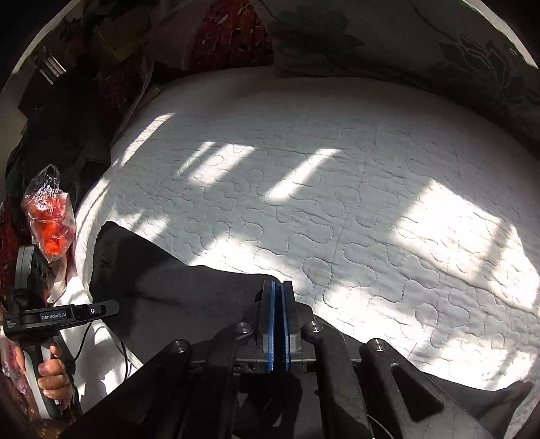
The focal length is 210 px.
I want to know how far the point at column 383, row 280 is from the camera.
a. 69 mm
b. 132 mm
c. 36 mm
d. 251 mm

b

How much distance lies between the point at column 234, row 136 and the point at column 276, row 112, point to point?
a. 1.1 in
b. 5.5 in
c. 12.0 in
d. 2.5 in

d

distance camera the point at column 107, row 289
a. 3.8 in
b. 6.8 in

b

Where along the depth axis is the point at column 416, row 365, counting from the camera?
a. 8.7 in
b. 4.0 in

b

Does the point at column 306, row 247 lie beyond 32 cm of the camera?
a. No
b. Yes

a

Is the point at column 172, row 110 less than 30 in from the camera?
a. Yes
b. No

a

